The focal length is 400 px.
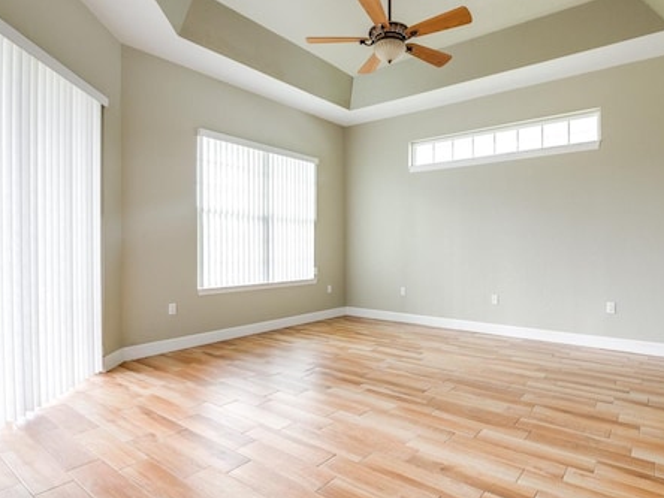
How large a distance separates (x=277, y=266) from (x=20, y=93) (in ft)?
10.6

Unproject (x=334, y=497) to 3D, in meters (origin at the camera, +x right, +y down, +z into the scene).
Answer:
(0.02, 1.06, 1.71)

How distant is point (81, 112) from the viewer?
10.8 feet

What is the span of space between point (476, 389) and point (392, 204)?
3.28 metres

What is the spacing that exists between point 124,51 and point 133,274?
2.09 metres

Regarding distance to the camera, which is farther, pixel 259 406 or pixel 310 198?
pixel 310 198

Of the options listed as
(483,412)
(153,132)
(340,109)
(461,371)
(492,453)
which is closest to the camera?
(492,453)

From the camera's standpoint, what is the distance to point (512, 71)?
4029 mm

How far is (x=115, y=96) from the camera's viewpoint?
3797 mm

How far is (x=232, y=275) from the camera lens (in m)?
4.86

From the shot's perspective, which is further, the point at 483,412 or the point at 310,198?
the point at 310,198

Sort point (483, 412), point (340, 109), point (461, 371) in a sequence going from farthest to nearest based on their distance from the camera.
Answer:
point (340, 109), point (461, 371), point (483, 412)

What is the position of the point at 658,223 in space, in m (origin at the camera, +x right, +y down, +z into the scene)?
(3.25, -0.25, 3.62)

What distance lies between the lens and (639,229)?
372cm

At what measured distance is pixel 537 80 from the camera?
13.9 ft

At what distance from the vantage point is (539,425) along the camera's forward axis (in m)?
2.28

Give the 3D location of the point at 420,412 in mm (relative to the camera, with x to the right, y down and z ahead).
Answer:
(595, 1067, 2564)

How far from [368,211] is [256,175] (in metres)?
1.79

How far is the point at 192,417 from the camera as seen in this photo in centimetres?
262

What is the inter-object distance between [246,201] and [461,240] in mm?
2760

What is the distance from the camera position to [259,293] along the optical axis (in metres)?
5.14

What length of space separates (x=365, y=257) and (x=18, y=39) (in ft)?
14.6

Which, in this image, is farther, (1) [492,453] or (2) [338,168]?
(2) [338,168]
